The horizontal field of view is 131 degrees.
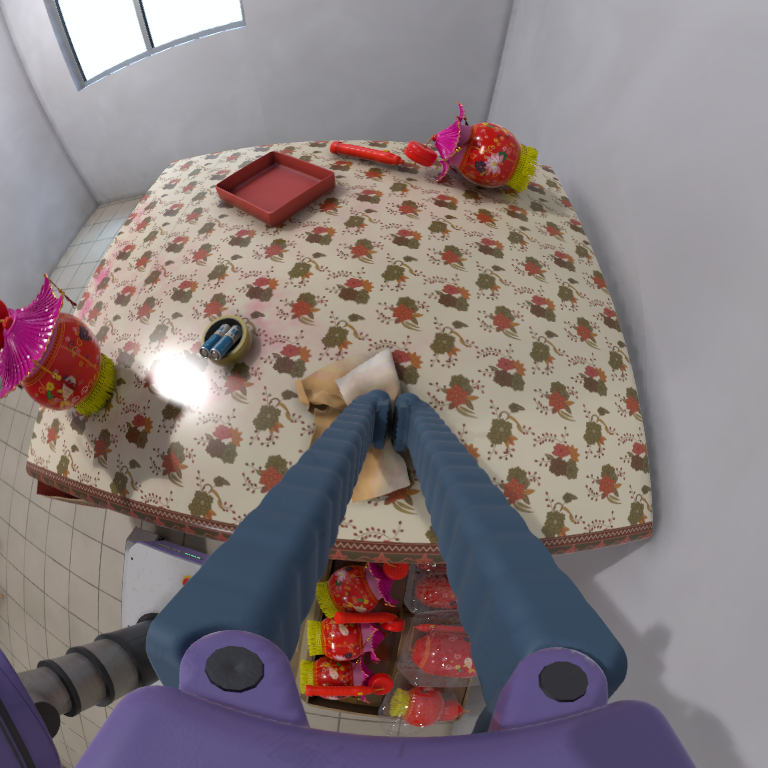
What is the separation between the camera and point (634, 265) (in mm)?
375

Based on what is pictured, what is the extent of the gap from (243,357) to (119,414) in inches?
7.00

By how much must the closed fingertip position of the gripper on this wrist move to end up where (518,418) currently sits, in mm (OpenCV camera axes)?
(132, 4, 24)

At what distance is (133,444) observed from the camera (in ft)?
0.983

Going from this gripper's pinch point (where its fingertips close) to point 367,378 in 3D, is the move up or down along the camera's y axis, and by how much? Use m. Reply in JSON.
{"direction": "up", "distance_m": 0.037}

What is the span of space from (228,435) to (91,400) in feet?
0.643

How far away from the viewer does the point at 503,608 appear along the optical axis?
63 mm

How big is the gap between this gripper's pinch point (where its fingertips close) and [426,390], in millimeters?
55

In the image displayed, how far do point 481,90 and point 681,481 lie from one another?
5.490 ft

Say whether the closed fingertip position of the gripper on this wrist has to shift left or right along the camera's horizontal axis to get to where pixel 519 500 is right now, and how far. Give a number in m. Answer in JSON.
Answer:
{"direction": "right", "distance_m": 0.124}

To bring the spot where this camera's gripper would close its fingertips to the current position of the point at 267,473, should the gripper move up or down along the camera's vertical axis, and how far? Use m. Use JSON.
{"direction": "down", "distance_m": 0.053}

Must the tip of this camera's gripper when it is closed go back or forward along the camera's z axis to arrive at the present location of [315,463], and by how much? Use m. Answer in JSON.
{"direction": "back", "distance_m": 0.165}

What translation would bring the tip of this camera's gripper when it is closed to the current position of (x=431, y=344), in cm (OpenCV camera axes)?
(4.4, -7.4, 5.4)

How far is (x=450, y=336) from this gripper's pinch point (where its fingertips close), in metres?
0.122

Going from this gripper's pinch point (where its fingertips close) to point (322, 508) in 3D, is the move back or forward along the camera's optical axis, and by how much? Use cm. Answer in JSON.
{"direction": "back", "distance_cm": 19.9}

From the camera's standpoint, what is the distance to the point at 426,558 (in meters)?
0.276

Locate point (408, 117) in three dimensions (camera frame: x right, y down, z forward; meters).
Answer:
(0.120, -1.302, 1.274)

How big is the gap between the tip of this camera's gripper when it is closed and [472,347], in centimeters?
12.7

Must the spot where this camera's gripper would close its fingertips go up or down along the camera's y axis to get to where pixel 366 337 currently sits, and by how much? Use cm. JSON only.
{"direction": "up", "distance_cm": 8.1}

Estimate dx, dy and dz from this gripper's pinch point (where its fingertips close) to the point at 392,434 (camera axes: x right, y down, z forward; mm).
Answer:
(1, 14, -2)
